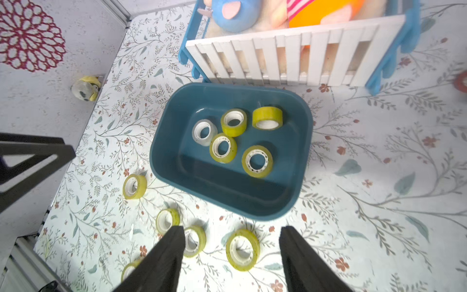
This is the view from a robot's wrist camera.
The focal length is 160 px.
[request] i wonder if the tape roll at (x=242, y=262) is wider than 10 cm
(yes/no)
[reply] No.
